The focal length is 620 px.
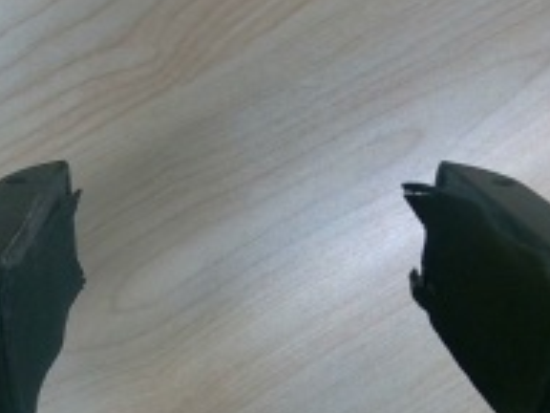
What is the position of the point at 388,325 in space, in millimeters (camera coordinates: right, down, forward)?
(34, 36, 194)

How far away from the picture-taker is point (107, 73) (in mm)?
173

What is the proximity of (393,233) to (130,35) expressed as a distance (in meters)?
0.097

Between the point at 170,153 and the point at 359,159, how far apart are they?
56 millimetres

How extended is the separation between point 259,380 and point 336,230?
50 mm

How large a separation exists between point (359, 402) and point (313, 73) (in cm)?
10.1

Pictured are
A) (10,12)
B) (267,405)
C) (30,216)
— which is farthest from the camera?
(267,405)

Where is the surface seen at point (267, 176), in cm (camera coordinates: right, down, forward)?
(-0.3, -0.9, 18.4)

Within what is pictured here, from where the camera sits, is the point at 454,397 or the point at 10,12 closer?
the point at 10,12

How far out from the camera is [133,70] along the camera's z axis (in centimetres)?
17.4

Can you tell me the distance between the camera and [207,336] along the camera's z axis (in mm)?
183

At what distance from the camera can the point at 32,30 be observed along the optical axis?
16.8 centimetres

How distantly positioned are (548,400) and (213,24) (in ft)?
0.439

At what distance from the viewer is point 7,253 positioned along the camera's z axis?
3.03 inches

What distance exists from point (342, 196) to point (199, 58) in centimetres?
5.8

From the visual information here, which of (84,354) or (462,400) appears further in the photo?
(462,400)

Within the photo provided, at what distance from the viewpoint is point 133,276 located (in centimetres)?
17.7

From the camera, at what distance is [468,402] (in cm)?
20.1

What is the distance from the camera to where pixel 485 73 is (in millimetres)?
196

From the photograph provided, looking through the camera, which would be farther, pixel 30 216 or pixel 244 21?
pixel 244 21

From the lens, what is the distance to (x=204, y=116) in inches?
7.05

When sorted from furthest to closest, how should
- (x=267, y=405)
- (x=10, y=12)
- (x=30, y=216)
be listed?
1. (x=267, y=405)
2. (x=10, y=12)
3. (x=30, y=216)

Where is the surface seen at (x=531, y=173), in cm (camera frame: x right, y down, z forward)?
(7.8, -1.0, 20.0)
